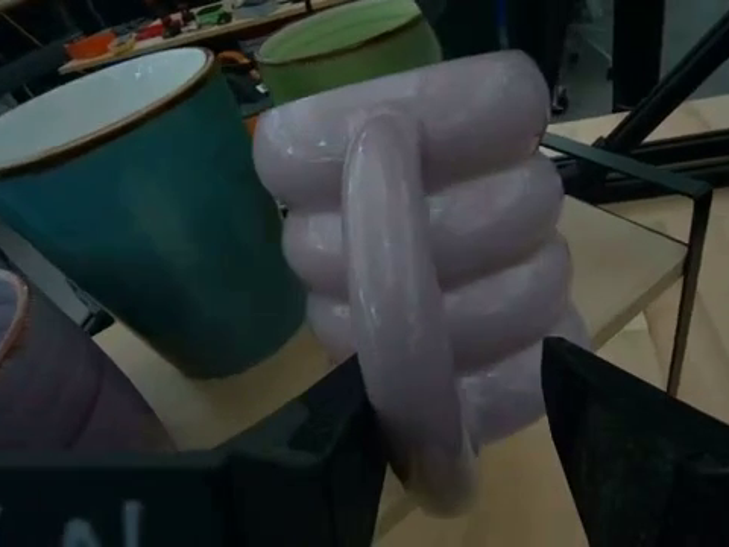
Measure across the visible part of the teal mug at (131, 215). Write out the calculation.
True span: about 13.2 cm
Edge pixels: (67, 86), (212, 375)
Span in pixels = sqrt((212 - 67)^2 + (375 - 86)^2) = 323 px
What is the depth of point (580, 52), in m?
2.70
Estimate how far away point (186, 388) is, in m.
0.23
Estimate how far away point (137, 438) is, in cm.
13.1
